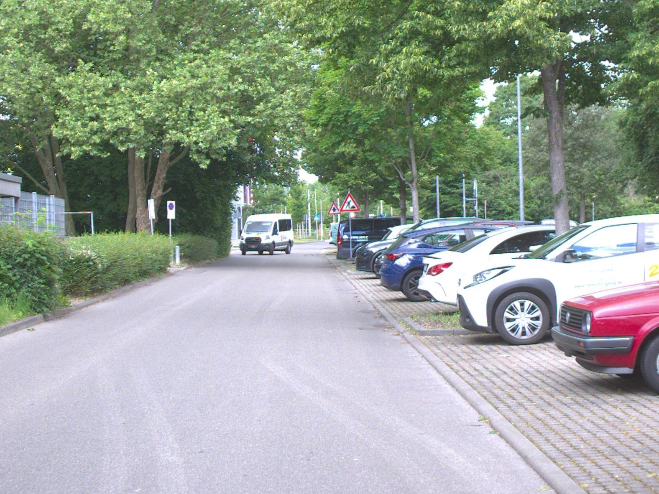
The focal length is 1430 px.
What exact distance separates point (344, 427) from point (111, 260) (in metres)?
19.3

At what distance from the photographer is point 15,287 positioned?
2295 centimetres

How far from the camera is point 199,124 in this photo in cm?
5324

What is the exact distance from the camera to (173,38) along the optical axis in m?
54.6

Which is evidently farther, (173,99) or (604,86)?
(173,99)

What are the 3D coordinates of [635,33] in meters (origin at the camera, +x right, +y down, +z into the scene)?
(4.55, -3.16, 21.40)

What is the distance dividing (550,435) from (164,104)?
143ft

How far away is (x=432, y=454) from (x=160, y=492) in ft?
7.19

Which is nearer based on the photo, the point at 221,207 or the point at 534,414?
the point at 534,414

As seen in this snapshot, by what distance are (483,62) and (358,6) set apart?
1895 mm

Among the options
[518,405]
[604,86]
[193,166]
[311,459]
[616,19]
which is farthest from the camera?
[193,166]

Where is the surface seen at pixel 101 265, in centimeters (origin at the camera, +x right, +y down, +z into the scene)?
(-473, 39, 2971)

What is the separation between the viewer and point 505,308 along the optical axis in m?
17.5

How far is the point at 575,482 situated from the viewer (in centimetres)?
848

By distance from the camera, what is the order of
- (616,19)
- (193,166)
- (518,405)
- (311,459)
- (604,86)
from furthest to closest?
(193,166), (604,86), (616,19), (518,405), (311,459)

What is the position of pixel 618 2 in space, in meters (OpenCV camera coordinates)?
(3.94, -3.32, 19.63)

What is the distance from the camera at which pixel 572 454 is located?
9536 mm

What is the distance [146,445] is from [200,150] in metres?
51.5

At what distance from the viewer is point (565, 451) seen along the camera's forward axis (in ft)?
31.8

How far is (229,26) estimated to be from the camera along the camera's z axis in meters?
55.3

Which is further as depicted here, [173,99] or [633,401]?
[173,99]

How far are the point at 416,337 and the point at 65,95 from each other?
3778 cm

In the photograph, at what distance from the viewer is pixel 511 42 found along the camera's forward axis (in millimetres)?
19671
